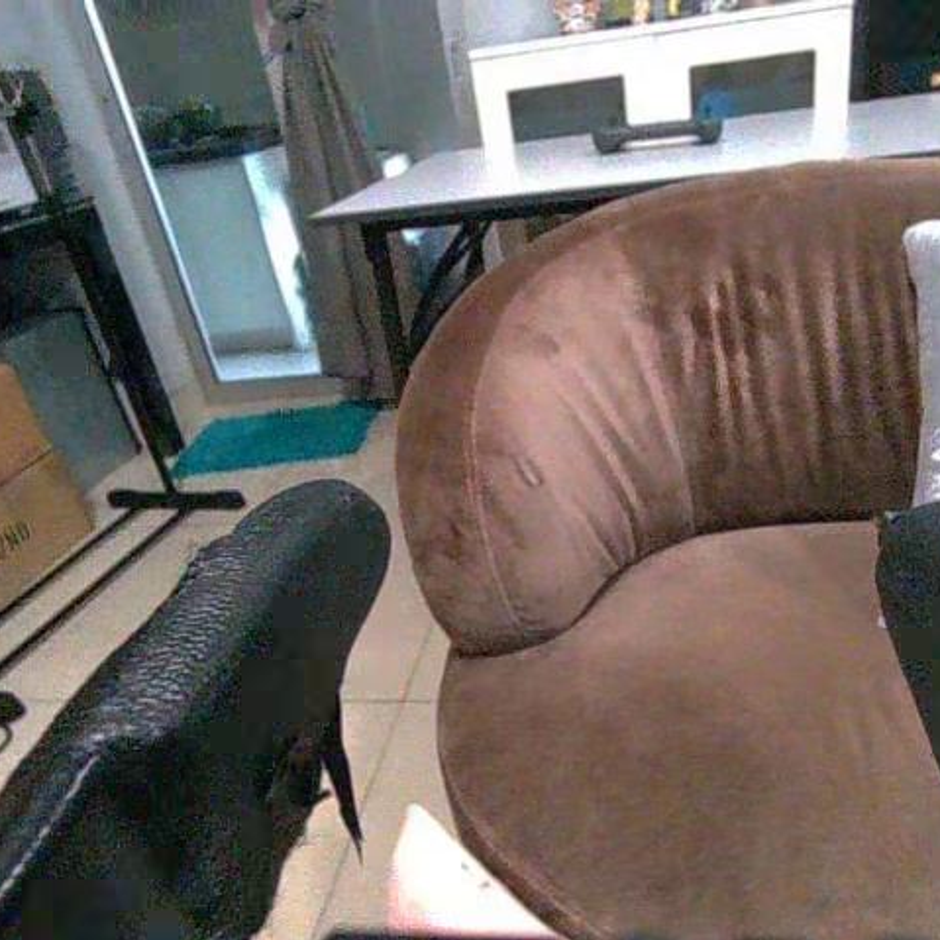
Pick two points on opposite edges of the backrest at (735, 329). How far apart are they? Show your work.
Actual size ≈ 39.8 cm
Edge pixels: (682, 185), (806, 520)
Size in the image = √((806 - 682)² + (520 - 185)²) = 357 px
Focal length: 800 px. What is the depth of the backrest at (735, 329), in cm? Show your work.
Distance from the camera = focal length × actual size / size in the image = 800 × 39.8 / 357 = 89.2 cm
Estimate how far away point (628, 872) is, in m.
0.552
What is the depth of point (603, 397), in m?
0.806
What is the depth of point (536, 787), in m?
0.622
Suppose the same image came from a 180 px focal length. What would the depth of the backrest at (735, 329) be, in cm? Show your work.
Distance from the camera = focal length × actual size / size in the image = 180 × 39.8 / 357 = 20.1 cm
